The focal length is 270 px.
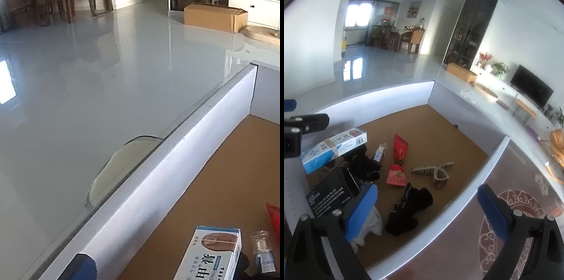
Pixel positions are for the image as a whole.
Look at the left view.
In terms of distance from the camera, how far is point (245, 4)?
2.574m

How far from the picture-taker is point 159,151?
0.815 ft

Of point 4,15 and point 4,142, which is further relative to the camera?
point 4,15

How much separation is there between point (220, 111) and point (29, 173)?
1.152 m

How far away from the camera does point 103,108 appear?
64.42 inches

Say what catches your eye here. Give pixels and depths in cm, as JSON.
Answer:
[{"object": "cardboard carton", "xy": [214, 16], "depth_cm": 254.3}, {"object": "glossy white floor", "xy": [96, 85], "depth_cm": 189.9}]

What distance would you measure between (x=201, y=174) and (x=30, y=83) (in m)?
2.140

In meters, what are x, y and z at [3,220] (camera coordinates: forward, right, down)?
(1.033, -0.610, 0.314)

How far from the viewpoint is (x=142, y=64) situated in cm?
210.0

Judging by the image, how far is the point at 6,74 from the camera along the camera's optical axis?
246.0cm

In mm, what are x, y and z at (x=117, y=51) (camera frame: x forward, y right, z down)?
(2399, -232, -815)

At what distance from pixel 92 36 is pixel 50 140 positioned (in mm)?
1915

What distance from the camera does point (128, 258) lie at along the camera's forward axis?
24.9cm

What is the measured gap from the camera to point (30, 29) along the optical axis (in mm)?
3908

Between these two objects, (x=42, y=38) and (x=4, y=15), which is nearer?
(x=42, y=38)

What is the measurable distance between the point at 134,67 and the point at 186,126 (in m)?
1.879

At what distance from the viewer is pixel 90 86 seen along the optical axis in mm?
1894

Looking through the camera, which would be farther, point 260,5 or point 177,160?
point 260,5
